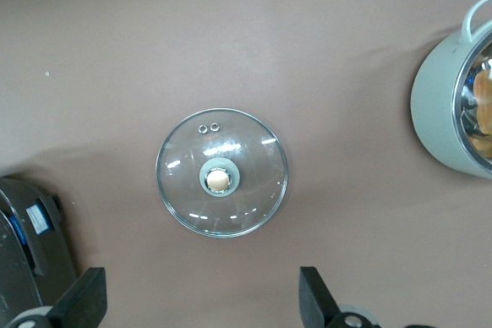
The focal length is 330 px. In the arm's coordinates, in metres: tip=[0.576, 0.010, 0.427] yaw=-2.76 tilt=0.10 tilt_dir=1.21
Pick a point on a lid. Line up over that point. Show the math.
Lid: at (222, 163)
Where the gripper would land: (235, 146)
Error right in the picture: about -0.021 m
Error up in the picture: about -0.025 m
Picture right, in the arm's axes = (cos(yaw), sin(yaw)) = (cos(-2.76), sin(-2.76)) = (-0.928, -0.372)
Picture up, in the arm's axes = (-sin(yaw), cos(yaw)) = (0.372, -0.928)
Move = error right * picture right + error up * picture up = -0.021 * (-0.928, -0.372) + (-0.025) * (0.372, -0.928) = (0.010, 0.031) m
New position = tip + move = (0.576, 0.010) + (0.010, 0.031) = (0.586, 0.041) m
Distance to move = sqrt(0.010^2 + 0.031^2) = 0.033 m
Lined up to begin with (within 0.02 m)? 0.033 >= 0.02, so no
